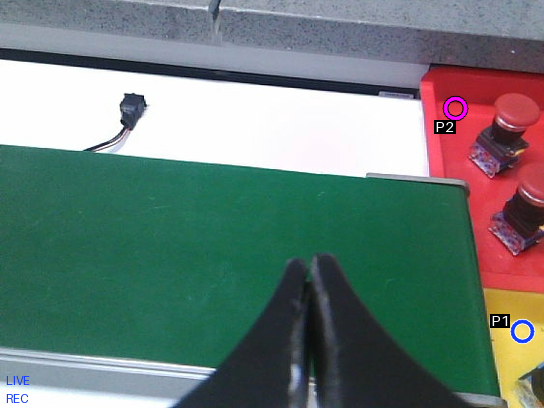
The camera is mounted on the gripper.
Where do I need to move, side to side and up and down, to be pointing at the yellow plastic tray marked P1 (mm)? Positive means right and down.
158, 172
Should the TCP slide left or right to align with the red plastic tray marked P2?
right
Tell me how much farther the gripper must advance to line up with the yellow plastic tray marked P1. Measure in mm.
197
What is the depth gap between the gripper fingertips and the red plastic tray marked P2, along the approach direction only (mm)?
407
